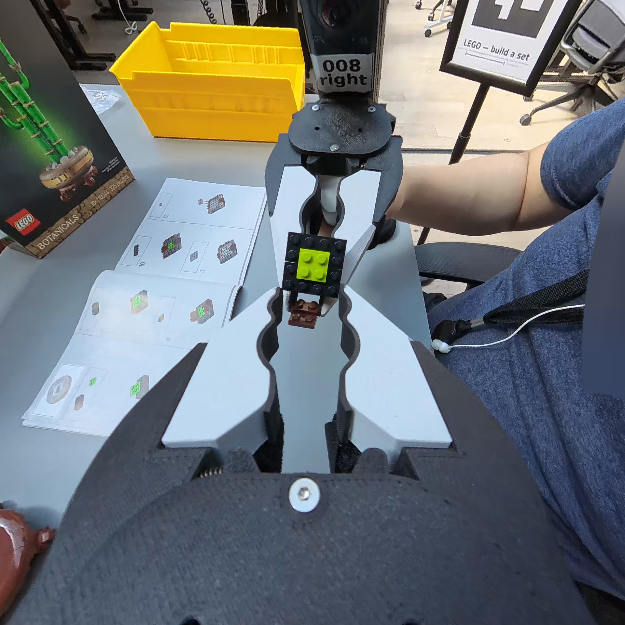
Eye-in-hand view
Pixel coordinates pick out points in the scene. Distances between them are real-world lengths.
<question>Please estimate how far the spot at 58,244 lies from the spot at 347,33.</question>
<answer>44.6 cm</answer>
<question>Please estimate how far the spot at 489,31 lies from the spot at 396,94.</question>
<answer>190.1 cm</answer>
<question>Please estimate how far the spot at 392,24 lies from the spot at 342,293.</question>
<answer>420.4 cm</answer>
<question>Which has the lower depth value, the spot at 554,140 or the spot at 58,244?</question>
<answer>the spot at 554,140</answer>
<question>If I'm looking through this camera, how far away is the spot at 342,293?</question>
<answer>12.6 cm</answer>
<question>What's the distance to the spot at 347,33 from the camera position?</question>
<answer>14.5 cm</answer>
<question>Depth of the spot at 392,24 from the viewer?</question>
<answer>283.5 cm</answer>
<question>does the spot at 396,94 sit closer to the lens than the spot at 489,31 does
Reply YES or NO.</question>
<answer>NO</answer>
